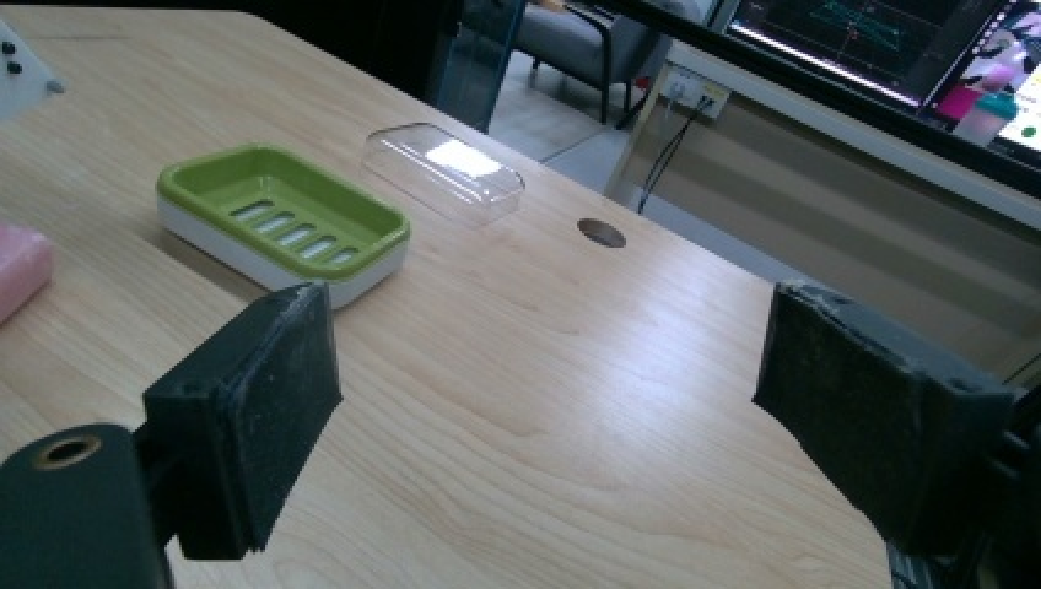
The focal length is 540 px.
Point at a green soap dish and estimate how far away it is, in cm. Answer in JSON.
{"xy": [254, 204], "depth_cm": 34.2}
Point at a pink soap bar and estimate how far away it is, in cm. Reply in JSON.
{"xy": [28, 256], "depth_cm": 23.8}
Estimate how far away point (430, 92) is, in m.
1.549
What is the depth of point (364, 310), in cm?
31.5
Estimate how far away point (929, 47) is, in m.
1.450
